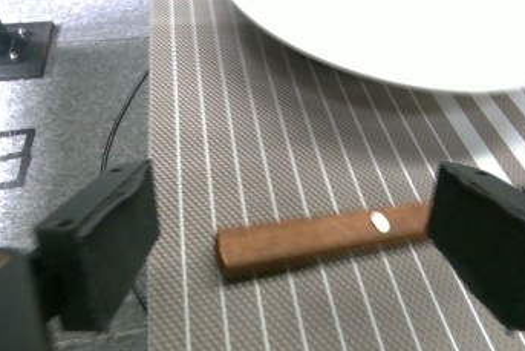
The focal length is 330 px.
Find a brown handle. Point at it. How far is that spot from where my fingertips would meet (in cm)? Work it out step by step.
Where the fingertips would meet: pixel (302, 188), depth ≈ 11.2 cm
Brown handle: pixel (323, 235), depth ≈ 12.4 cm
Ahead = object depth - fingertip depth = 12.4 - 11.2 = 1.2 cm
Right of the fingertips ≈ 0.9 cm
Down from the fingertips ≈ 1.8 cm
Total distance = sqrt(ahead^2 + right^2 + down^2) = sqrt(1.2^2 + 0.9^2 + 1.8^2) = 2.3 cm
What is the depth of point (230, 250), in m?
0.12
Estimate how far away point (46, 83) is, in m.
1.08
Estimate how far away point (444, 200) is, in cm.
9.0
